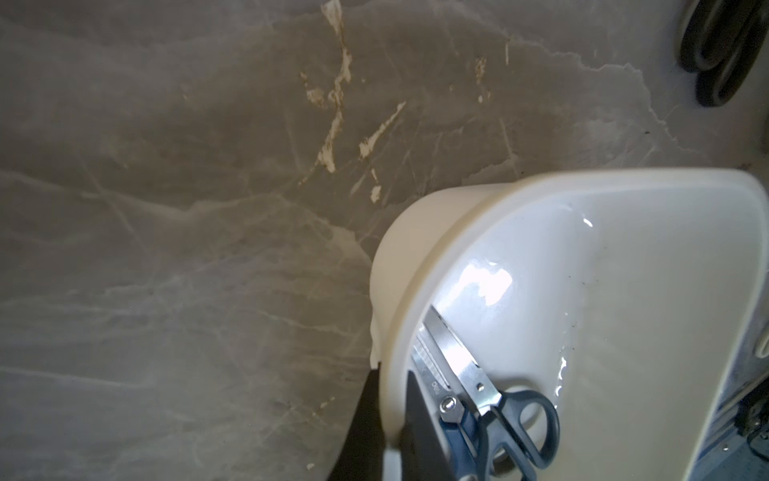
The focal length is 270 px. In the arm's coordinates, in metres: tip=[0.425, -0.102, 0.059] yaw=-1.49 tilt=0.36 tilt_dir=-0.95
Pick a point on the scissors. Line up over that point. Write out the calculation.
Scissors: at (479, 413)
Going straight down, the gripper lands at: (356, 308)
Gap right in the image ≈ 0.063 m
Gap up in the image ≈ -0.060 m
Image right, in the arm's axes = (cos(yaw), sin(yaw)) = (cos(-1.49), sin(-1.49)) = (0.081, -0.997)
Image up, in the arm's axes = (-sin(yaw), cos(yaw)) = (0.997, 0.081)
Move = gap right × image right + gap up × image up = 0.063 × (0.081, -0.997) + (-0.060) × (0.997, 0.081) = (-0.055, -0.068) m
New position = tip + move = (0.425, -0.102) + (-0.055, -0.068) = (0.370, -0.170) m
Distance to move = √((-0.055)² + (-0.068)²) = 0.087 m
Lined up before moving (within 0.02 m)? 0.087 ≥ 0.02, so no
